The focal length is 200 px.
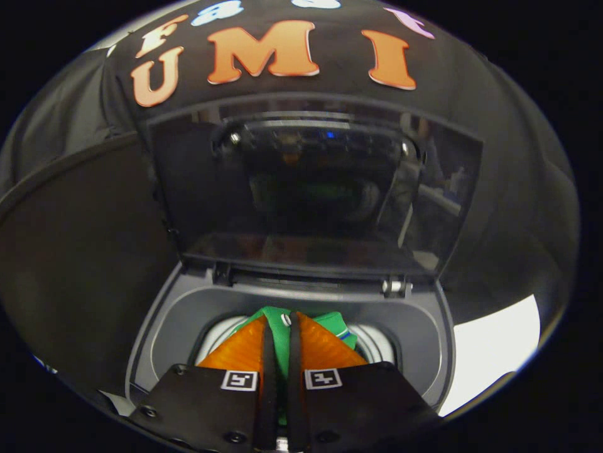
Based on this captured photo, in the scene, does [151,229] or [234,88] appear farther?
[234,88]

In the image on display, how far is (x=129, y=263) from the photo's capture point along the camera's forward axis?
0.686ft

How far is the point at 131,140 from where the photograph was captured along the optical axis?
0.558ft

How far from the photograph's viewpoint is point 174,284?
0.247 m

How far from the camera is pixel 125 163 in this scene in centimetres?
17.1

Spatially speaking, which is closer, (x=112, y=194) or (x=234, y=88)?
(x=112, y=194)

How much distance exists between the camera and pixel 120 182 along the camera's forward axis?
0.171m

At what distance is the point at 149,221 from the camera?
0.237 m

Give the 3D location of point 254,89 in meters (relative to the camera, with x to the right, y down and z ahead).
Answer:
(-0.140, -0.518, 0.501)

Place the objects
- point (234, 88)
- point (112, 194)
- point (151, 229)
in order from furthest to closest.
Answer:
1. point (234, 88)
2. point (151, 229)
3. point (112, 194)

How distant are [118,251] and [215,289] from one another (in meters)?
0.154

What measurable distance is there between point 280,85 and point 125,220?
0.618 metres

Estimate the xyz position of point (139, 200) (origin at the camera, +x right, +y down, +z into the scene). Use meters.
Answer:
(-0.223, -0.044, 0.211)

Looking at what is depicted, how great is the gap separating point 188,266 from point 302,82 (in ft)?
2.166

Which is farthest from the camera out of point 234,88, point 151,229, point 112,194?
point 234,88

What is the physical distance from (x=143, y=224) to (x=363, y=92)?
0.707 m

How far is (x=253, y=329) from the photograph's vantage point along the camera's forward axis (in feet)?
0.388

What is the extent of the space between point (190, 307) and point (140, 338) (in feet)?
0.318

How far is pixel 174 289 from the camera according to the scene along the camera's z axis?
0.237 m

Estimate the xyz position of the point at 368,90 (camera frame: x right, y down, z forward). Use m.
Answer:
(0.232, -0.503, 0.478)

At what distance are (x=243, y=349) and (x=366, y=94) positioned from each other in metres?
0.737

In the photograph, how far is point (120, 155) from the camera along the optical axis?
15.8 cm
